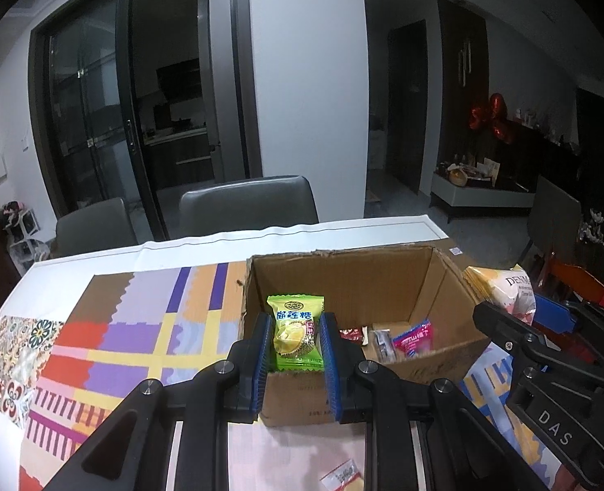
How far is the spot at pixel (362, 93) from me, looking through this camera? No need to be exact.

1137mm.

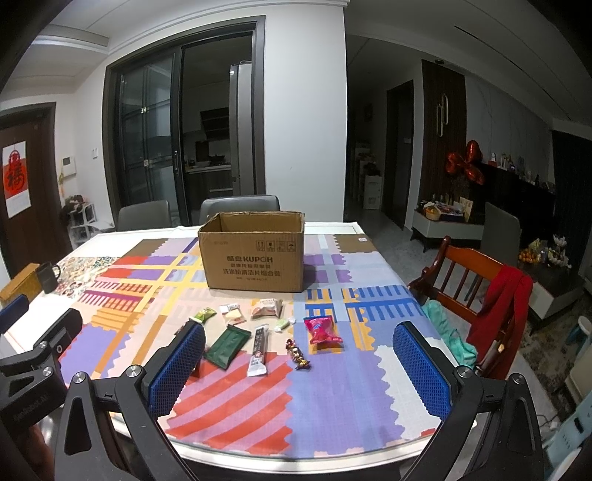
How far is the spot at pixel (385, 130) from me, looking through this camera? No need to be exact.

3120mm.

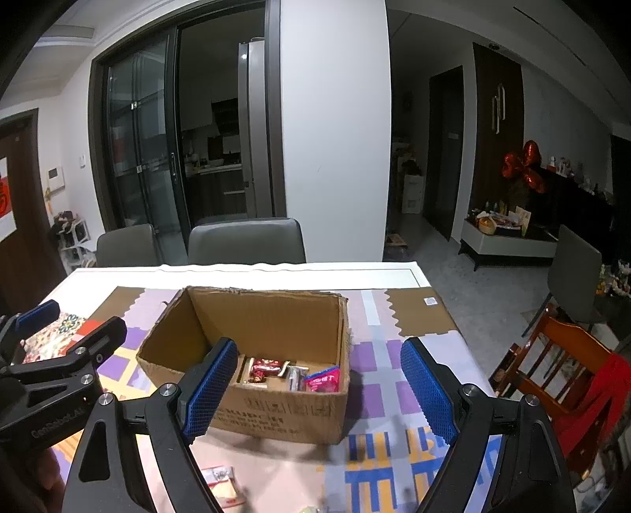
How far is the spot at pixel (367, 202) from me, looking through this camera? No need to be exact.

1352mm.

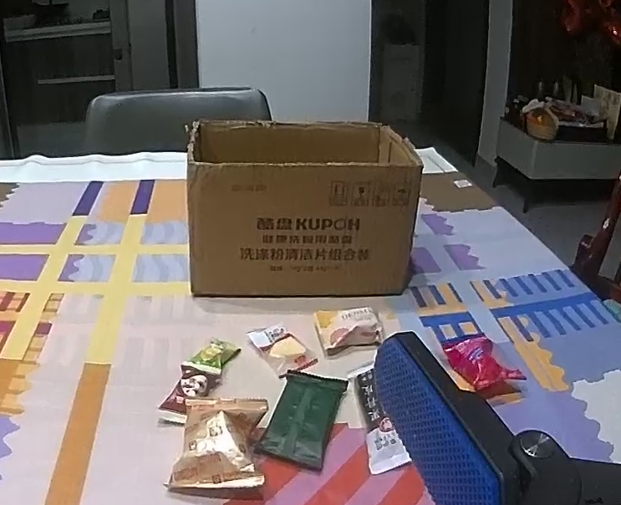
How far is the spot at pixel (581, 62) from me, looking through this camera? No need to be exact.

2619mm.

